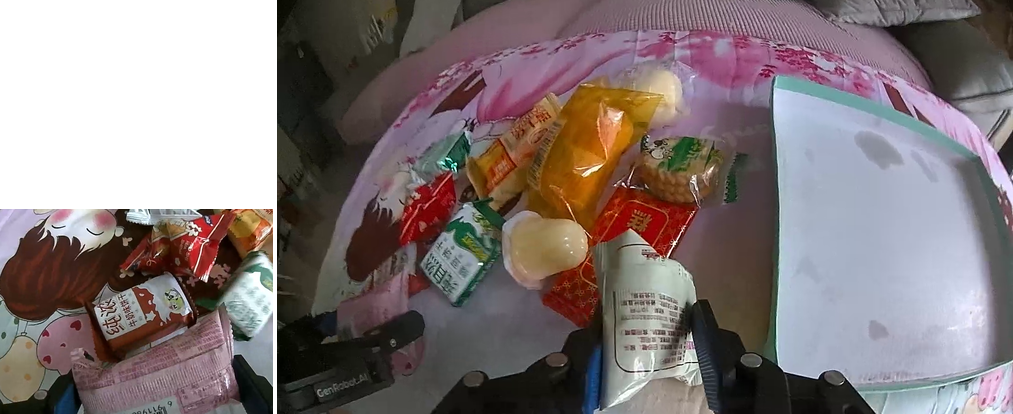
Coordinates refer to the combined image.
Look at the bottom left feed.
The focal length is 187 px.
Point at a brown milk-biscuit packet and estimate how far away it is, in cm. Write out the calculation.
Location: (139, 315)
Endpoints: (101, 330), (186, 295)
Size in the image = √((186 − 101)² + (330 − 295)²) = 92 px
Physical size ≈ 6.3 cm
Depth = focal length × physical size / size in the image = 187 × 6.3 / 92 = 12.8 cm
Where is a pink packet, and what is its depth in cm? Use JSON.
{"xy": [158, 377], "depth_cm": 8.2}
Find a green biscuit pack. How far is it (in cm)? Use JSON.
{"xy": [252, 298], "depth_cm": 12.4}
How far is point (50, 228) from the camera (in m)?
0.172
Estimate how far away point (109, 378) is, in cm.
8.2
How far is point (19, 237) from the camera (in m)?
0.169
